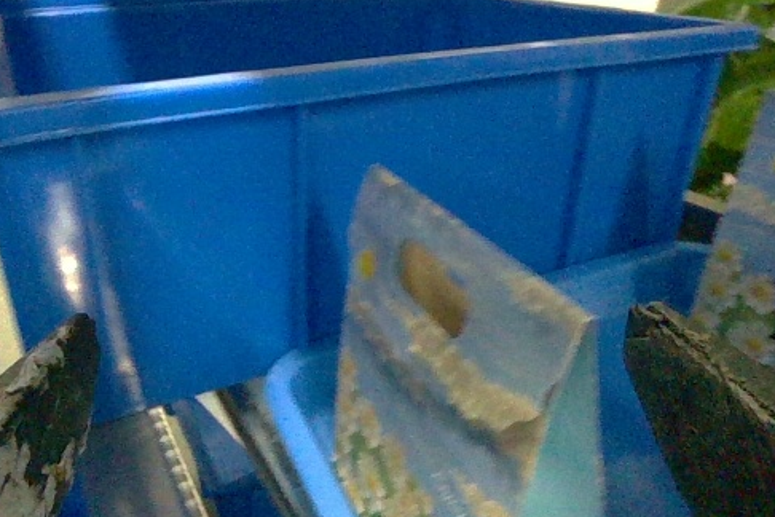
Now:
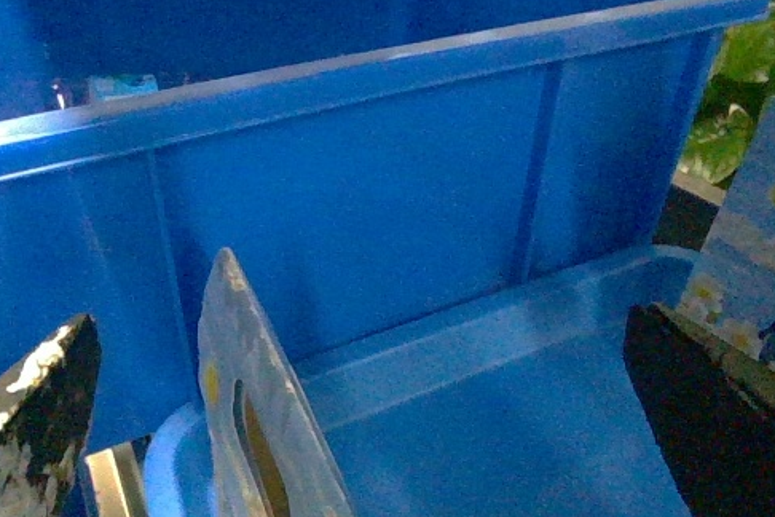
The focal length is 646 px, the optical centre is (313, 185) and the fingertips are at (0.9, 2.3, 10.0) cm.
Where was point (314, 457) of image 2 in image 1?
[489, 254]
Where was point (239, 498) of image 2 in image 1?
[401, 333]
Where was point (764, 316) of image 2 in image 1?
out of view
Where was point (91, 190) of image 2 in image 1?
[255, 134]
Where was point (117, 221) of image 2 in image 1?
[269, 164]
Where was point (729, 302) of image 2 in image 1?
[748, 260]
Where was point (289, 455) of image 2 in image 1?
[464, 260]
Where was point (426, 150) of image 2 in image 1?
[497, 134]
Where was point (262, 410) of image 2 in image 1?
[432, 243]
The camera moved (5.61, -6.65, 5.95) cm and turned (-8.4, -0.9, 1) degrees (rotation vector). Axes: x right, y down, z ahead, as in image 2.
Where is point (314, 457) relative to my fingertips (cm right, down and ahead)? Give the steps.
Match in image 1: (489, 254)
Lens distortion: small
Without the rotation = (489, 254) rotated by (8.4, 0.9, -1) degrees = (499, 156)
Disparity in y = 156 - 457 = -301 px
Pixels from centre = 156 - 185 = -29 px
Depth = (focal length * move down - pixels from centre * move ahead) / disparity = (646 * (-6.65) - (-29) * 5.95) / (-301) = (-4295.9 - (-172.55)) / (-301) = -4123.35 / (-301) = 13.7 cm
Right of the camera = (x - centre x) * depth / focal length = (314 - 313) * 13.7 / 646 = 0.0 cm
Down from the camera = (y - centre y) * depth / focal length = (457 - 185) * 13.7 / 646 = 5.8 cm
From the fingertips = (right, down, depth) - fingertips = (0.0, 5.8, 13.7) - (0.9, 2.3, 10.0) = (-0.9, 3.5, 3.7) cm
Is that point where the fingertips would close? no
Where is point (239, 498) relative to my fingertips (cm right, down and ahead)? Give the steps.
Match in image 1: (401, 333)
Lens distortion: small
Without the rotation = (401, 333) rotated by (8.4, 0.9, -1) degrees = (411, 235)
Disparity in y = 235 - 498 = -263 px
Pixels from centre = 235 - 185 = 50 px
Depth = (focal length * move down - pixels from centre * move ahead) / disparity = (646 * (-6.65) - 50 * 5.95) / (-263) = (-4295.9 - 297.5) / (-263) = -4593.4 / (-263) = 17.5 cm
Right of the camera = (x - centre x) * depth / focal length = (239 - 313) * 17.5 / 646 = -2.0 cm
Down from the camera = (y - centre y) * depth / focal length = (498 - 185) * 17.5 / 646 = 8.5 cm
From the fingertips = (right, down, depth) - fingertips = (-2.0, 8.5, 17.5) - (0.9, 2.3, 10.0) = (-2.9, 6.2, 7.5) cm
Is that point where the fingertips would close? no
